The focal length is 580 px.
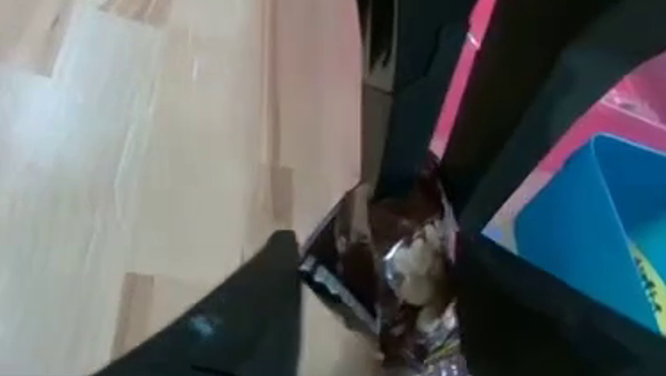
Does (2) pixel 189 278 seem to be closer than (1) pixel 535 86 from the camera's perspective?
No

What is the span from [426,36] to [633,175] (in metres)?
0.255

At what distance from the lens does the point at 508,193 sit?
12.5 centimetres

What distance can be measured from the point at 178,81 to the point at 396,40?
183 millimetres

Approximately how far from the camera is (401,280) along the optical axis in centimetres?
10.7

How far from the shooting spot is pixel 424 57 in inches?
4.41

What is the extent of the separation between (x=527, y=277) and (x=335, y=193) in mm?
195

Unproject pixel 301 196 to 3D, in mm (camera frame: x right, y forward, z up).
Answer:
(-14, 269, -4)

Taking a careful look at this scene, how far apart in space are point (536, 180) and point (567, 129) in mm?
249

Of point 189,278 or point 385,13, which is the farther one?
point 189,278

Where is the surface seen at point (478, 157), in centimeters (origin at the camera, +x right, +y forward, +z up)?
(3.2, 12.8, 0.7)

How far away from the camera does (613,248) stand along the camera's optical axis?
0.254 m

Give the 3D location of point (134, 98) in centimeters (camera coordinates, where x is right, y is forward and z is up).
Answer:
(-8.7, 25.5, 3.9)

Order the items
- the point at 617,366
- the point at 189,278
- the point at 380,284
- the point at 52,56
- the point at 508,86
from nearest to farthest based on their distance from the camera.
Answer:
the point at 617,366
the point at 380,284
the point at 508,86
the point at 189,278
the point at 52,56

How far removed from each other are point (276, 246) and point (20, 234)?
0.477ft

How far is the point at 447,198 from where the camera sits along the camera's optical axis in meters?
0.129

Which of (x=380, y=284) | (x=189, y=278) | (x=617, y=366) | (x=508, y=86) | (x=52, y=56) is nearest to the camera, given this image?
(x=617, y=366)

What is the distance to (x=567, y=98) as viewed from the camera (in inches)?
4.66

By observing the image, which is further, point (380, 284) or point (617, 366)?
point (380, 284)

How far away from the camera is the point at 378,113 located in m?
0.123

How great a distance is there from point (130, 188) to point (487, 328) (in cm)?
17.7

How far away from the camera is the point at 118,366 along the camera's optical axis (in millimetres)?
62

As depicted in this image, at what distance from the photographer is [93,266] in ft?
0.689
